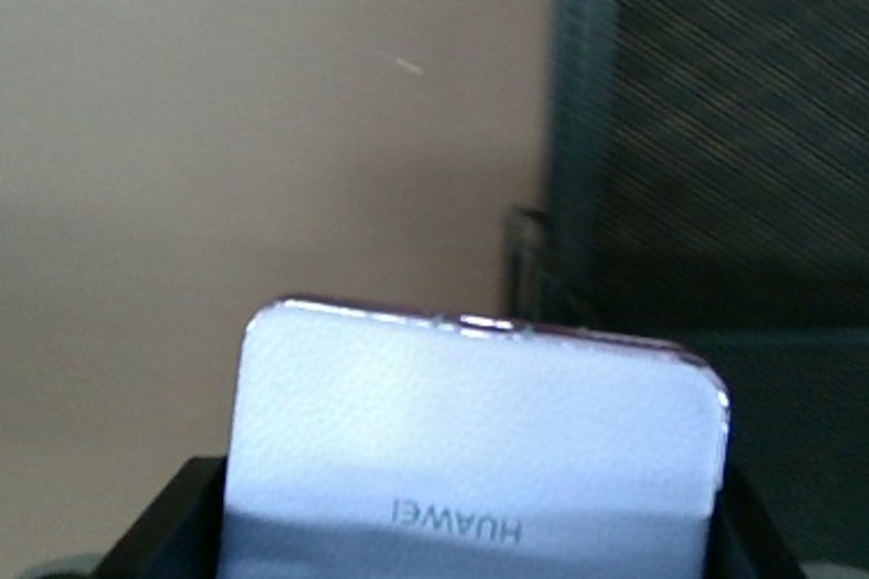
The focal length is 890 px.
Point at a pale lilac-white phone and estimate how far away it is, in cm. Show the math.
Location: (470, 498)
Endpoints: (226, 501), (704, 557)
Size in pixels = sqrt((704 - 226)**2 + (557 - 501)**2) = 481 px
Real size ~ 7.1 cm
Depth = focal length * real size / size in pixels = 890 * 7.1 / 481 = 13.1 cm
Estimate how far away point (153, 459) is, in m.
0.368
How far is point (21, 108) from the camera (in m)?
0.342
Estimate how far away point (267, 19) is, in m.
0.347
